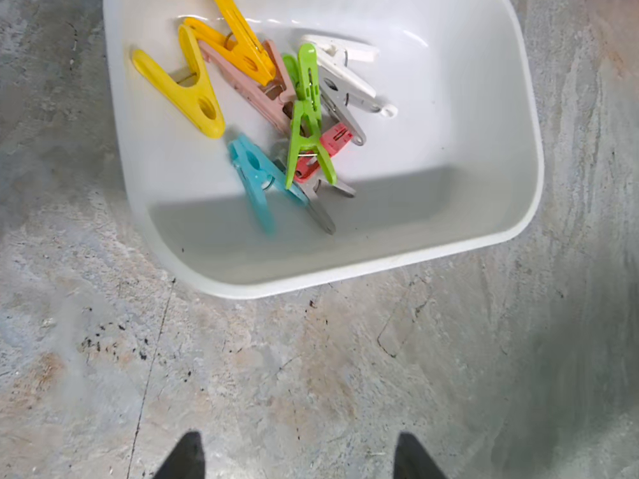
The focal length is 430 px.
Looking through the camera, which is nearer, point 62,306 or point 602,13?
point 62,306

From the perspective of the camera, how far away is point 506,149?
297 millimetres

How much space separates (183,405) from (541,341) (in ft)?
0.925

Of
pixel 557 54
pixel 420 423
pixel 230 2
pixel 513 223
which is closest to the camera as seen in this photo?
pixel 230 2

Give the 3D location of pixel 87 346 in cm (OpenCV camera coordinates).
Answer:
(-11.6, 5.0, 21.3)

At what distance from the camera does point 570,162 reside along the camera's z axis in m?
0.394

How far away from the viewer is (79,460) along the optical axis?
0.210 meters

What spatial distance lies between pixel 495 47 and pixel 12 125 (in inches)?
11.45

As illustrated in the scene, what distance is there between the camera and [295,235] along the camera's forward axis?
0.265m

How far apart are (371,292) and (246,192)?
10.5cm

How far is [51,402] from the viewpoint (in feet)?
0.675

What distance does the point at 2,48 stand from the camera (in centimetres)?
20.0

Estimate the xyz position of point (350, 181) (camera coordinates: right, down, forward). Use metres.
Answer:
(0.020, -0.037, 0.285)

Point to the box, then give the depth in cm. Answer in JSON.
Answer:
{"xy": [443, 93], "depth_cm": 32.5}

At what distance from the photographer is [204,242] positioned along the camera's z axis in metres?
0.240

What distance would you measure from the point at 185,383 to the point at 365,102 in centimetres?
19.8

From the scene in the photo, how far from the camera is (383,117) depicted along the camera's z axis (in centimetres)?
30.1

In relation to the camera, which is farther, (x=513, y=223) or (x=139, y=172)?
(x=513, y=223)
